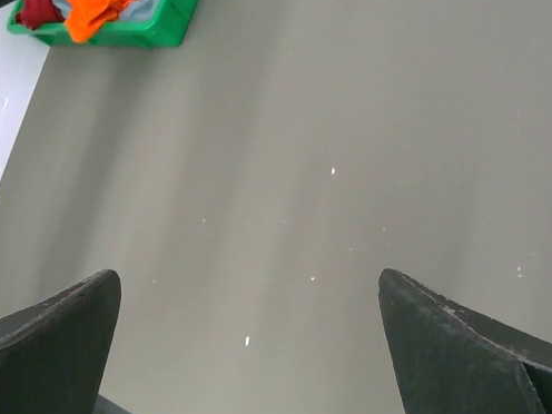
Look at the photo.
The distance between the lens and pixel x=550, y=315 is 319 millimeters.
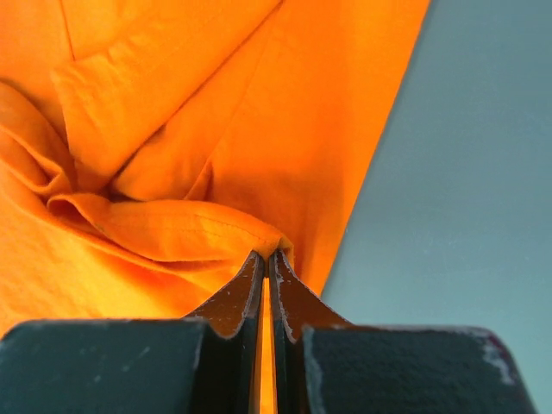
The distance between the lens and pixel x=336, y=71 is 153 millimeters.
